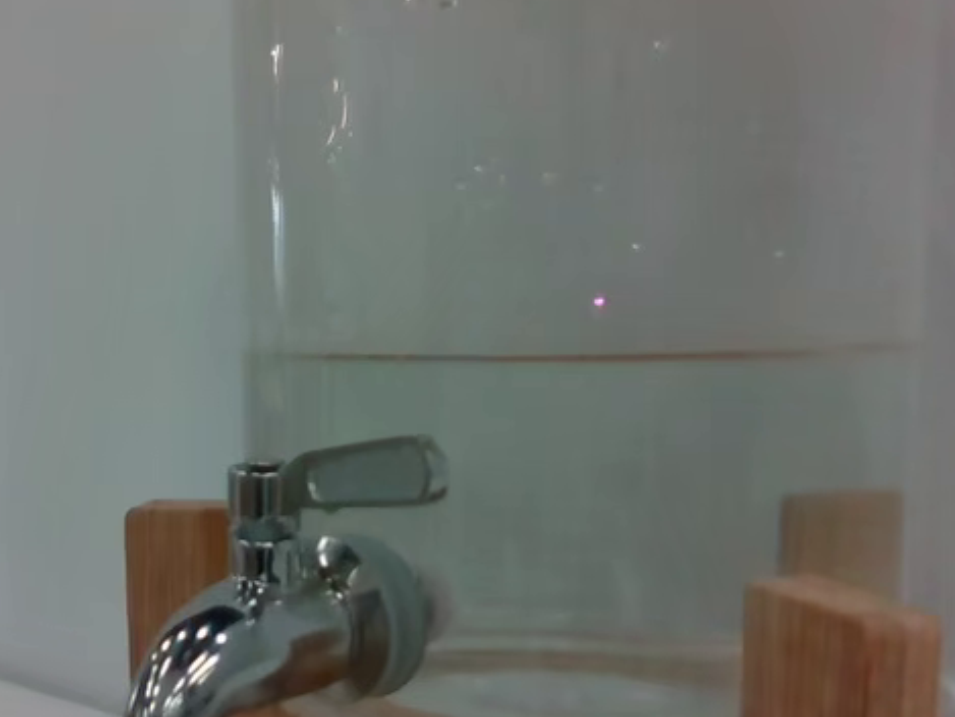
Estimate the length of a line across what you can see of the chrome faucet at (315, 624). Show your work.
Actual size ~ 4.1 cm
Edge pixels: (221, 580), (416, 672)
Size in pixels = sqrt((416 - 221)**2 + (672 - 580)**2) = 216 px
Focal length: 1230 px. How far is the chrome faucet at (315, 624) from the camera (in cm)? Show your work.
Depth = focal length * actual size / size in pixels = 1230 * 4.1 / 216 = 23.3 cm
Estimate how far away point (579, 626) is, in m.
0.233
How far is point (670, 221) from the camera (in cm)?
22.5
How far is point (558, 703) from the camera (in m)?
0.235
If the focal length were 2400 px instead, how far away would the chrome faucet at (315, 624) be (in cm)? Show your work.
Depth = focal length * actual size / size in pixels = 2400 * 4.1 / 216 = 45.6 cm
